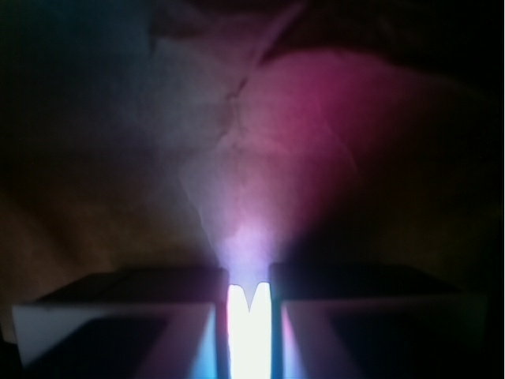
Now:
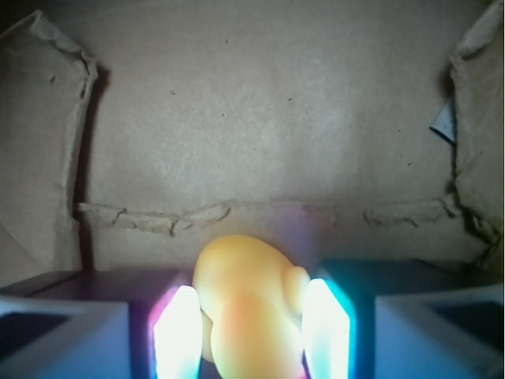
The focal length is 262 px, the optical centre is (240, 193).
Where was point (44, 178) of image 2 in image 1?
out of view
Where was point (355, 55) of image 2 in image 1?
out of view
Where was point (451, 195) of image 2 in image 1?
out of view
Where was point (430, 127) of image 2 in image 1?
out of view
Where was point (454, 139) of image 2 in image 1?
out of view
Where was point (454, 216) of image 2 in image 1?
out of view
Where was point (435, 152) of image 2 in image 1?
out of view
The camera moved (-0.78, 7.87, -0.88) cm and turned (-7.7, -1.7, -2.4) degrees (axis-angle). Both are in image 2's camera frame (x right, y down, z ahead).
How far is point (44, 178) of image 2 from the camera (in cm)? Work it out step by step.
Match in image 1: out of view, so can't triangulate
Depth by eye ~ 7.1 cm
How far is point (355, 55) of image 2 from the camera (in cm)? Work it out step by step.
Match in image 1: out of view, so can't triangulate
Depth by eye ~ 6.5 cm
